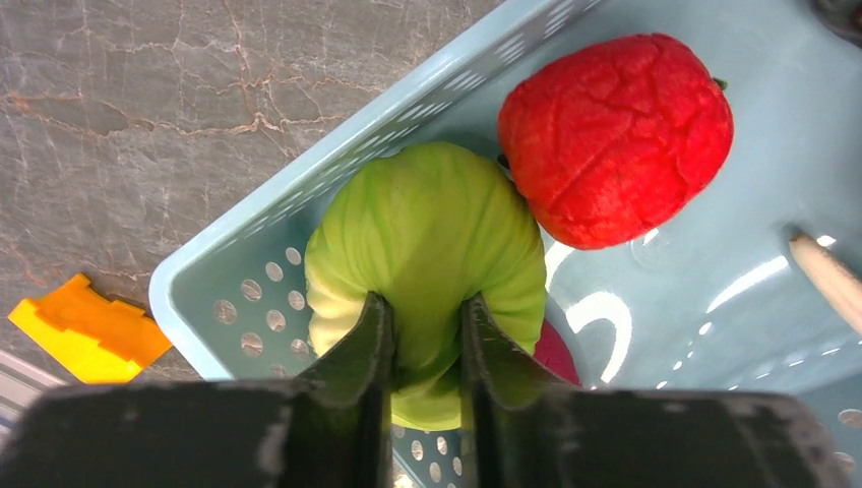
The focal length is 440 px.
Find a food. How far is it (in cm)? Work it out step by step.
Pixel: (615, 124)
Opposite edges: (582, 50), (657, 226)
Size in pixels = √((657 - 582)² + (226 - 50)²) = 191 px
Actual size ≈ 5.3 cm
Distance from the camera = focal length · actual size / size in pixels = 440 · 5.3 / 191 = 12.2 cm
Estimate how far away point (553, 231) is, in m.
0.13
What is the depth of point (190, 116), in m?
0.20
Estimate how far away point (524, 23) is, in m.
0.09
